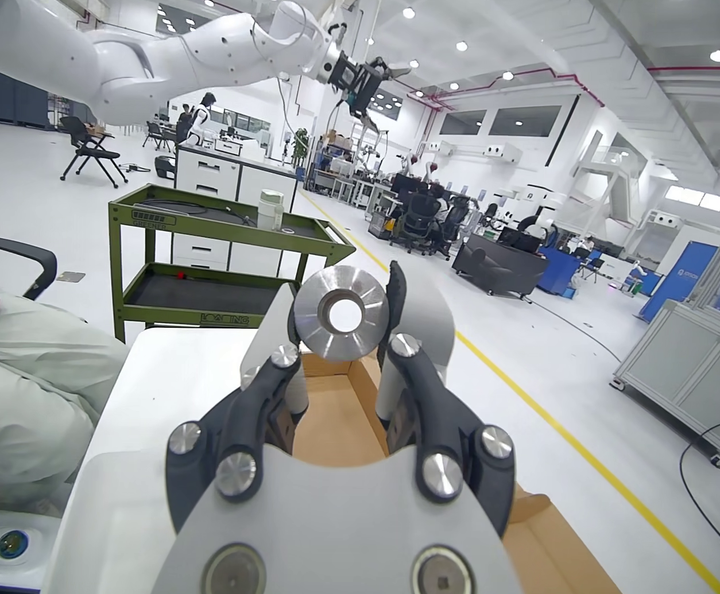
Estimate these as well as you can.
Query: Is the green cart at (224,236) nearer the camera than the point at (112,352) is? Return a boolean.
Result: False
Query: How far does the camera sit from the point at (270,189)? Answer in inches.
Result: Roughly 66in.
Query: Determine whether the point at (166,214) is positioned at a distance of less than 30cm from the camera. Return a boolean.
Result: False
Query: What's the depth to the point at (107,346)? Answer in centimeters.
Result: 61cm, roughly.
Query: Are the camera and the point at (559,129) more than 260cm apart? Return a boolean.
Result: True
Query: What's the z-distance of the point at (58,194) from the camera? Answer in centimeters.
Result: 245cm.
